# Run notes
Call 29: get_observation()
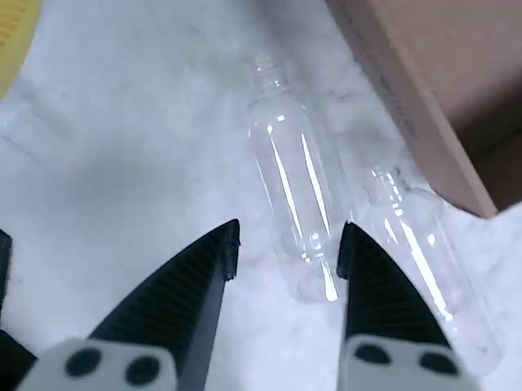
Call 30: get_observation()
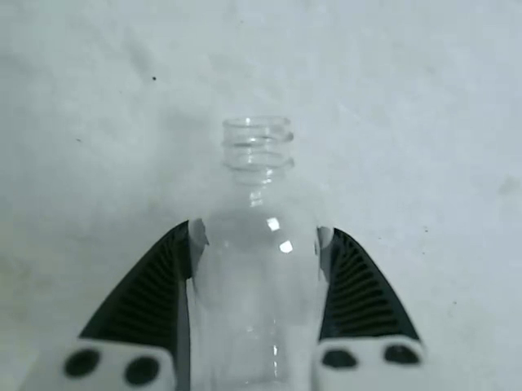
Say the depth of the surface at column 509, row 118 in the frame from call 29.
0.188 metres
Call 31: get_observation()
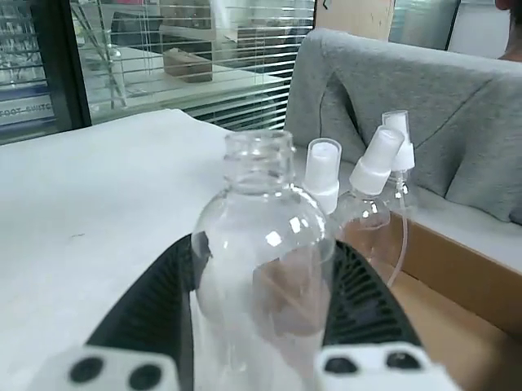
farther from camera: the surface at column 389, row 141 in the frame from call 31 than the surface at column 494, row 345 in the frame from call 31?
no
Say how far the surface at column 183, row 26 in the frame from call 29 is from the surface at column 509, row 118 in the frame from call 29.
0.170 metres
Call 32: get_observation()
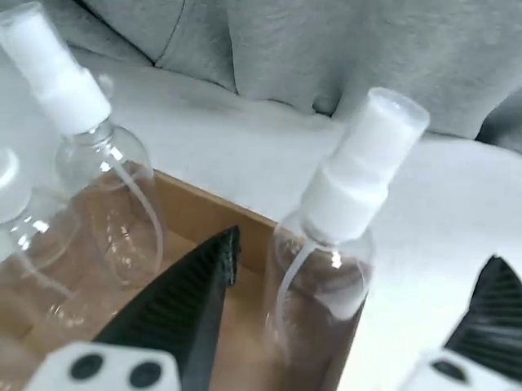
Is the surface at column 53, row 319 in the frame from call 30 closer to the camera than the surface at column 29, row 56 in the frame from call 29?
yes
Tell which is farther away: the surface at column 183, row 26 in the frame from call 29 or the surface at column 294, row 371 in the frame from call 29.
the surface at column 294, row 371 in the frame from call 29
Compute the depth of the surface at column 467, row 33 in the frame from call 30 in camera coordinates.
0.162 metres
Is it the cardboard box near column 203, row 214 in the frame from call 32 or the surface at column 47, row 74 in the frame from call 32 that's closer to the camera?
the surface at column 47, row 74 in the frame from call 32
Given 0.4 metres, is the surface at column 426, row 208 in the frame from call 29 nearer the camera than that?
yes
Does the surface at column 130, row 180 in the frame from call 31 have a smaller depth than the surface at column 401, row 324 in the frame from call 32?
no
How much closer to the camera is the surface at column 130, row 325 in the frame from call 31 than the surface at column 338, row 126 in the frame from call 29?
0.103 metres
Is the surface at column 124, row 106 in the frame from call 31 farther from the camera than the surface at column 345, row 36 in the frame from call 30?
yes
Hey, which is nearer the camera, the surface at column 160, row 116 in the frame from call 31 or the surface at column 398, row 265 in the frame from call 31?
the surface at column 398, row 265 in the frame from call 31
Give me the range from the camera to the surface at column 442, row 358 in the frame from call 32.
0.074 metres
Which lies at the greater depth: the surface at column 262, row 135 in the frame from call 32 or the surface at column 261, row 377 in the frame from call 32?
the surface at column 262, row 135 in the frame from call 32
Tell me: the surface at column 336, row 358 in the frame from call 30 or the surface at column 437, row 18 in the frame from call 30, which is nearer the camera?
the surface at column 336, row 358 in the frame from call 30
